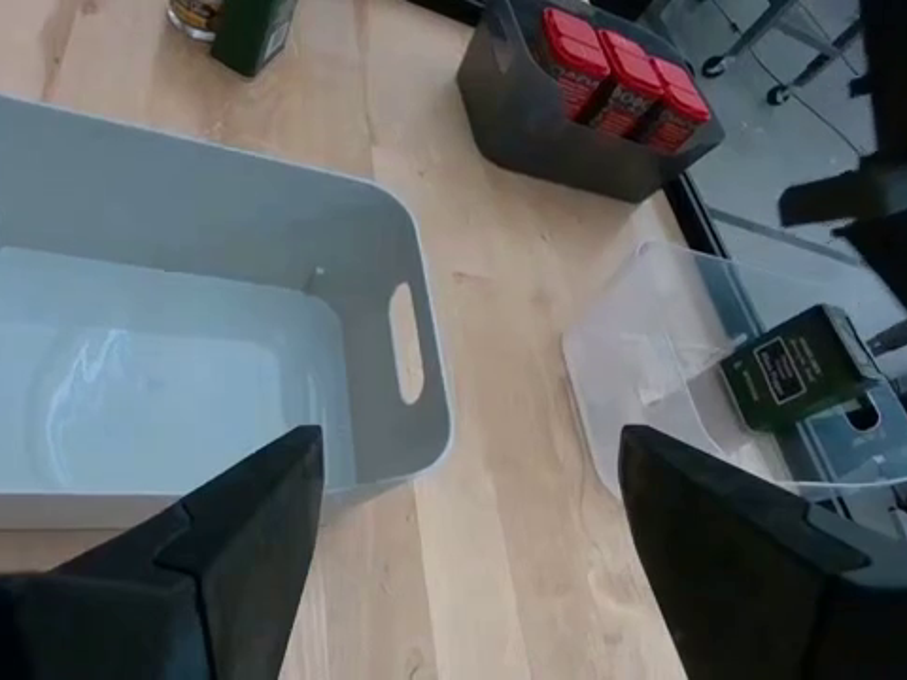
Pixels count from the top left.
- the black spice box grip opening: 6.1cm.
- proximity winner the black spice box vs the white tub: The white tub.
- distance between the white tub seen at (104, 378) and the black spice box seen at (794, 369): 41.0cm.
